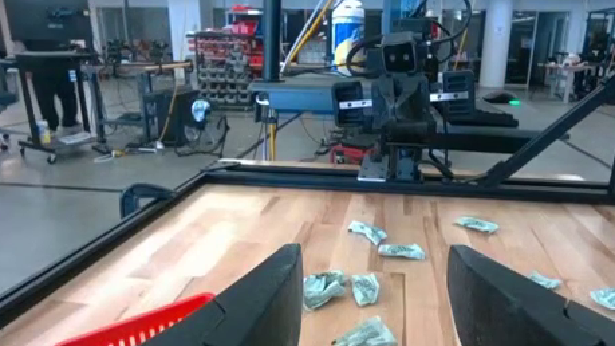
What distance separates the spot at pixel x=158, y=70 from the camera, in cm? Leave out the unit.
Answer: 358.0
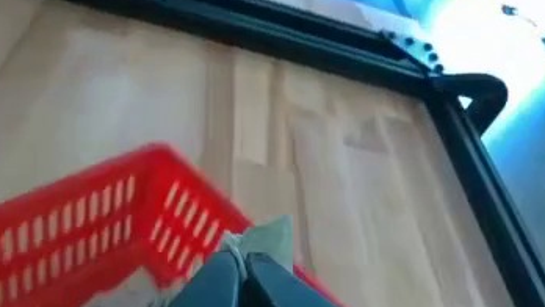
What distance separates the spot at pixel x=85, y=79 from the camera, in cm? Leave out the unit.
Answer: 35.0
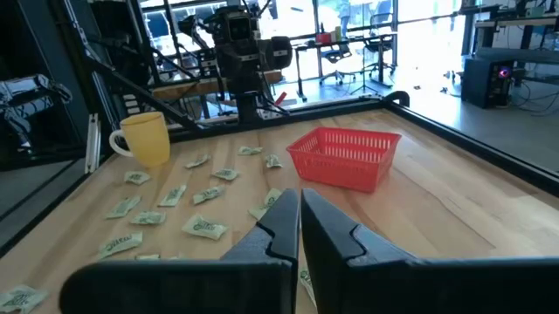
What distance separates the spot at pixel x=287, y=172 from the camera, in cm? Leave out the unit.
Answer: 50.2
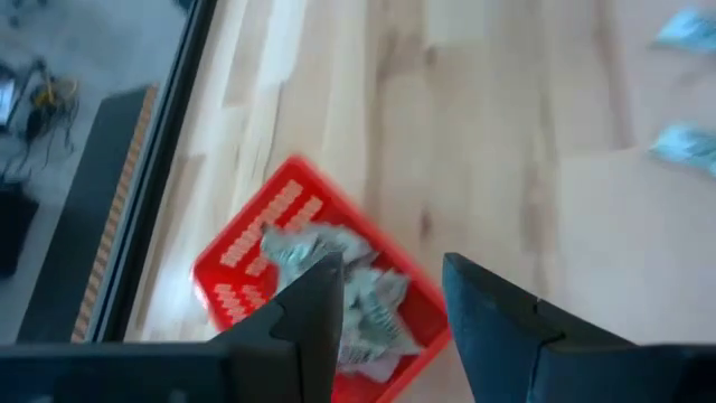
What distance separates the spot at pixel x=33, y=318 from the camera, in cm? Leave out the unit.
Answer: 175.6
